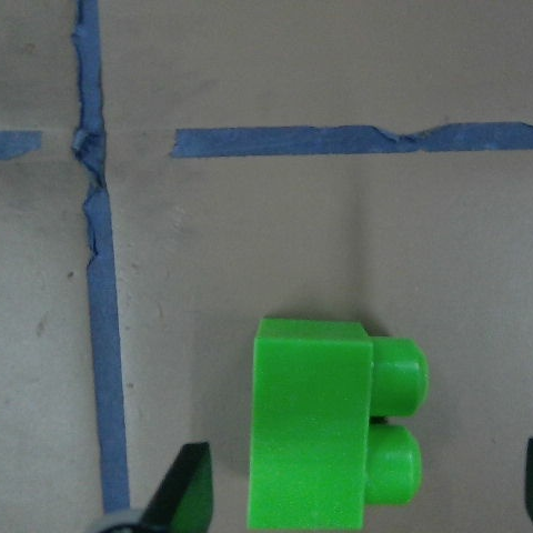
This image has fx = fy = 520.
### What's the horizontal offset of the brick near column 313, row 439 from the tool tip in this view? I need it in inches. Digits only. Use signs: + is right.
-0.6

